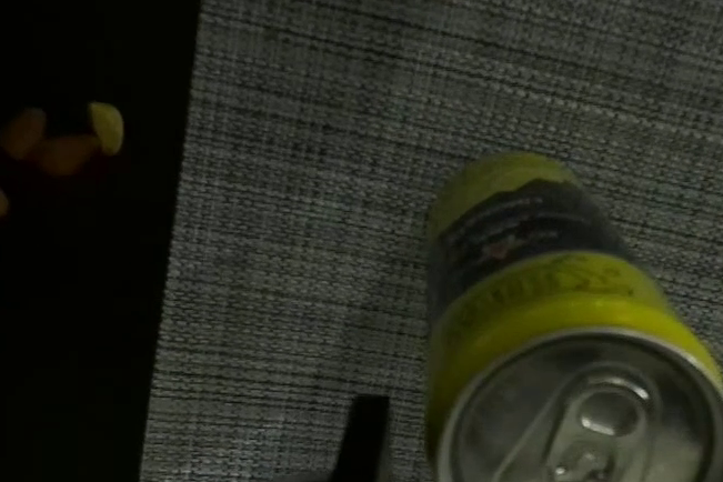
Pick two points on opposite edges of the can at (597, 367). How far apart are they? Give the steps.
Actual size ≈ 5.4 cm
Edge pixels: (427, 367), (718, 367)
Size in pixels = 718 - 427 = 291 px
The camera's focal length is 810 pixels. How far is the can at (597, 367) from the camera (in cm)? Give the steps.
Distance = focal length * actual size / size in pixels = 810 * 5.4 / 291 = 15.0 cm
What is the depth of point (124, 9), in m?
0.244
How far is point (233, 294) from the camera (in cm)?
28.3
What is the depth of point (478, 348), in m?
0.147
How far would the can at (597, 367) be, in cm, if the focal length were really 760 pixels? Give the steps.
Distance = focal length * actual size / size in pixels = 760 * 5.4 / 291 = 14.1 cm
